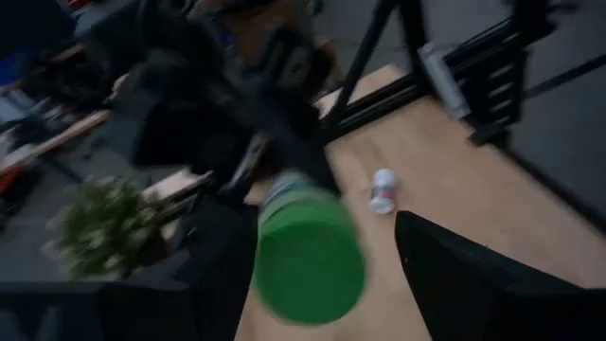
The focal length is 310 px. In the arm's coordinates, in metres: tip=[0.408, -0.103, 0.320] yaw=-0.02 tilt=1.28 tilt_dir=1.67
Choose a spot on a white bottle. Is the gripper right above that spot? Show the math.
White bottle: pixel (382, 204)
Where the gripper would land: (333, 226)
Offset right in the image ≈ 0.002 m
Offset up in the image ≈ 0.271 m
Image right, in the arm's axes = (cos(yaw), sin(yaw)) = (cos(-0.02), sin(-0.02)) = (1.000, -0.020)
Image up, in the arm's axes = (-sin(yaw), cos(yaw)) = (0.020, 1.000)
Move = offset right × image right + offset up × image up = 0.002 × (1.000, -0.020) + 0.271 × (0.020, 1.000) = (0.007, 0.271) m
New position = tip + move = (0.408, -0.103) + (0.007, 0.271) = (0.415, 0.168) m
Distance to move = √(0.007² + 0.271²) = 0.271 m
Lined up (within 0.02 m)? 0.271 ≥ 0.02, so no
